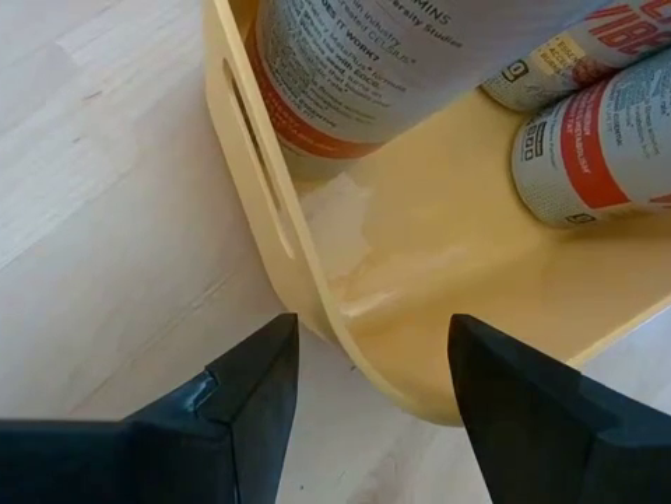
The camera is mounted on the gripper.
Query: How far off is the surface at (319, 95) from whoever took this picture? Answer in millimetres.
Result: About 105 mm
Query: How far off is the surface at (179, 324) from whoever took this picture? Answer in millimetres.
Result: About 153 mm
Query: How far off is the surface at (119, 137) from whoever took this picture? Answer in millimetres.
Result: About 150 mm
